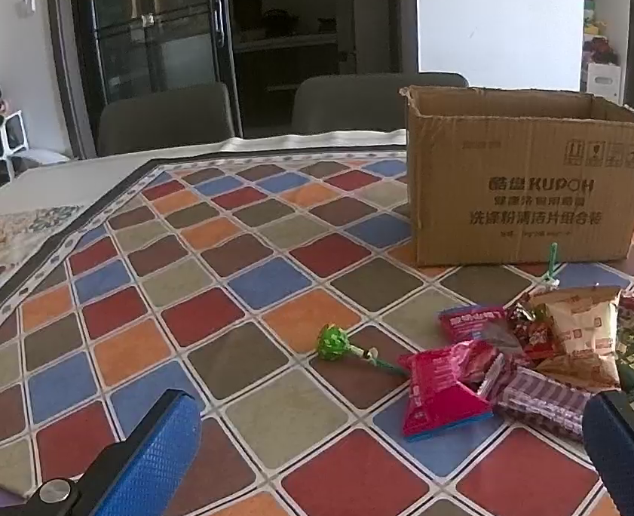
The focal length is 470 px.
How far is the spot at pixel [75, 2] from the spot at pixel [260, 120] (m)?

Straight line: 2.099 m.

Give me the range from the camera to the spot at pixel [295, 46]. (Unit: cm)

332.6 cm, roughly.

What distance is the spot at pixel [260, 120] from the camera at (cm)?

Maybe 363.5 cm.

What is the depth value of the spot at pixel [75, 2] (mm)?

1639 mm.

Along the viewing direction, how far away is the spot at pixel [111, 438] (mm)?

It's roughly 298 mm from the lens.

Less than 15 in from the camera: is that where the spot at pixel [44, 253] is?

No.

